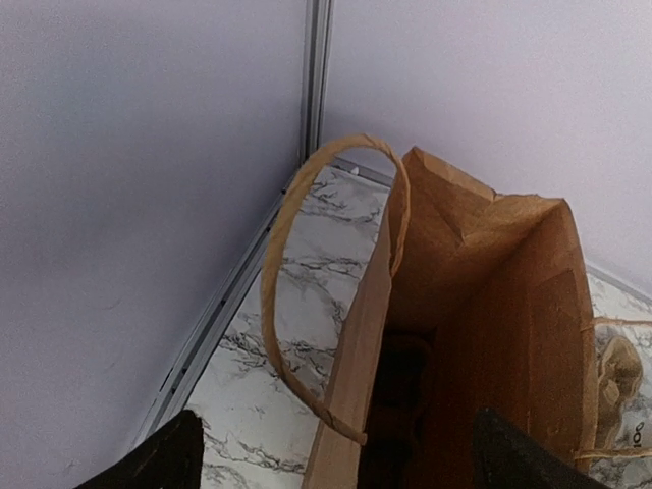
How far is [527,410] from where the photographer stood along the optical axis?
175 millimetres

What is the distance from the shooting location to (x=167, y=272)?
367 millimetres

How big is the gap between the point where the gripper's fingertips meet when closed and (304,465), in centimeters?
34.0

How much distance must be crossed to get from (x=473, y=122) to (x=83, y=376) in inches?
23.59

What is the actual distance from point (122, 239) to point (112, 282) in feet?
0.139

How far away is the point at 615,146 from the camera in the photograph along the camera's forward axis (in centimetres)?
37.8

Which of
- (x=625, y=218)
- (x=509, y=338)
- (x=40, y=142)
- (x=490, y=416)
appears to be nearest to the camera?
(x=490, y=416)

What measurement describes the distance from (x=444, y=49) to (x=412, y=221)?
31.7 cm

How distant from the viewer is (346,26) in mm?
428

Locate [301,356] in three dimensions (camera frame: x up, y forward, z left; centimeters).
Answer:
(-13.7, 43.5, 4.1)

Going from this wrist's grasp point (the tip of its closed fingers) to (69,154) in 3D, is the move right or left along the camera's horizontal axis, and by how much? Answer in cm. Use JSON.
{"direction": "left", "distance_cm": 17.9}

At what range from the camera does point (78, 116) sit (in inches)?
6.86

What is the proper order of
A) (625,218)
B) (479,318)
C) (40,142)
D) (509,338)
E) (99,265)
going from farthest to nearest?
(625,218)
(479,318)
(99,265)
(509,338)
(40,142)

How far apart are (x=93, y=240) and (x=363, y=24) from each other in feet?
1.421

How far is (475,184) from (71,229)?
0.286 meters

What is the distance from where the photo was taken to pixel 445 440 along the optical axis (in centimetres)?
27.5

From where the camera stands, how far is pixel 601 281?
0.540m

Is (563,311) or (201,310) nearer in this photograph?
(563,311)

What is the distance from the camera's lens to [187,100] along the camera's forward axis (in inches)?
11.08

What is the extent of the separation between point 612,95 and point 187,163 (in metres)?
0.546

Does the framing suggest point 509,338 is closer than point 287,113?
Yes

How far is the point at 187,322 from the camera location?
0.457 metres

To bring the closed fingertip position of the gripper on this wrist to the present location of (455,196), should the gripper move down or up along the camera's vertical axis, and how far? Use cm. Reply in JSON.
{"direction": "up", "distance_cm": 8.9}

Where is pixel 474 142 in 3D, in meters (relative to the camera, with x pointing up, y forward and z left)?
(0.174, 0.499, -0.227)

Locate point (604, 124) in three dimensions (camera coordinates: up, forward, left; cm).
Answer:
(18.2, 36.5, -39.3)

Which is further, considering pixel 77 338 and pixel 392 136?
pixel 392 136

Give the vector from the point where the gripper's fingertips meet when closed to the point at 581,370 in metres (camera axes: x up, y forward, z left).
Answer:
(-0.011, 0.052, -0.134)
